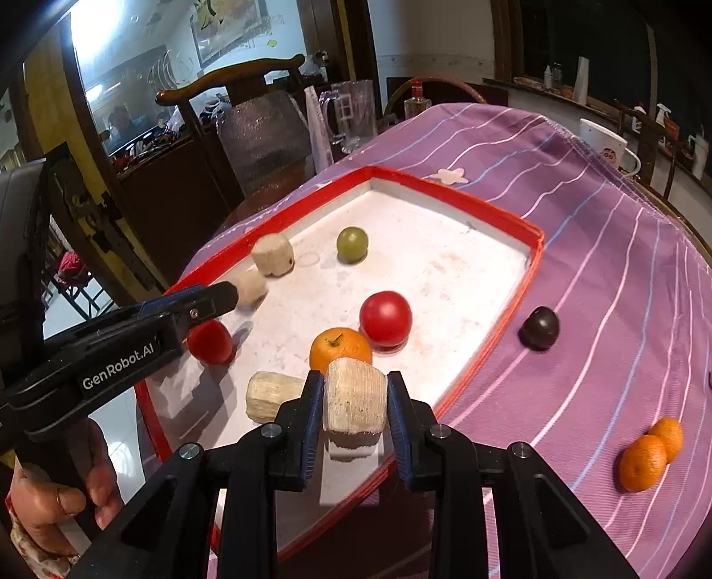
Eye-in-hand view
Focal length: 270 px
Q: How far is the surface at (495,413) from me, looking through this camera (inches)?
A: 5.1 in
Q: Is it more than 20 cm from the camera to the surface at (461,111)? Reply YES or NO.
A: YES
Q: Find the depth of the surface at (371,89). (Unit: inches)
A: 15.3 in
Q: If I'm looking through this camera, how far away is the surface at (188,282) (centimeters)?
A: 20.1 cm
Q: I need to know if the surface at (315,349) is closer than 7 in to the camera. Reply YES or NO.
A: YES
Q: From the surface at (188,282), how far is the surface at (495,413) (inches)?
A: 9.5 in
